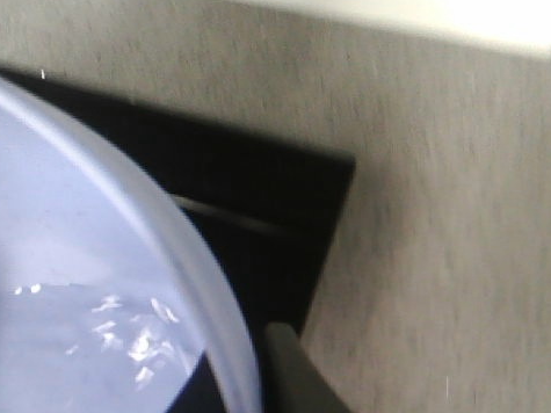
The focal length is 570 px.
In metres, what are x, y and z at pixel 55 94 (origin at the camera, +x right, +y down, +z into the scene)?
(-0.178, -0.091, 0.457)

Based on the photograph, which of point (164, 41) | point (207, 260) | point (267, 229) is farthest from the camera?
point (164, 41)

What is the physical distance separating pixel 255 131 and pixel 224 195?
0.05 m

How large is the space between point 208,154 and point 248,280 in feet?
0.33

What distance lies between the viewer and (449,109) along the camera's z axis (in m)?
0.40

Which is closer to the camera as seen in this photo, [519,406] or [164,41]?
[519,406]

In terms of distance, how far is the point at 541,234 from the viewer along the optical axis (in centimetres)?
36.2

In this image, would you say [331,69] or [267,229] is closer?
[267,229]

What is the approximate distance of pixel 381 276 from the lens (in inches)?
14.50

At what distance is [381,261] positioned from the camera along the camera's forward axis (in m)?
0.37

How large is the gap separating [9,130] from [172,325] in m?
0.07

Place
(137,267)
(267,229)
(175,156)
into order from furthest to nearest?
(175,156) > (267,229) > (137,267)

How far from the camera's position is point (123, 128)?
0.43 metres

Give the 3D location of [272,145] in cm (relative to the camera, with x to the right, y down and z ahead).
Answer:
(-0.3, -4.4, 40.8)

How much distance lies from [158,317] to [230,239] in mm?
233

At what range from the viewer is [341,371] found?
0.35 meters

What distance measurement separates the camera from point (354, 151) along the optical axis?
1.312 ft

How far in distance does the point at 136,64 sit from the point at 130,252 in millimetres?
341

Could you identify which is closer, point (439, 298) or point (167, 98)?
point (439, 298)

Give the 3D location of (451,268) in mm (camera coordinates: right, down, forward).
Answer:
(111, 39, 363)

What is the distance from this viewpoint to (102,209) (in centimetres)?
14.2

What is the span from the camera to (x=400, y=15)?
42.4 cm

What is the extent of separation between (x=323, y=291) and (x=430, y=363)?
7.8cm
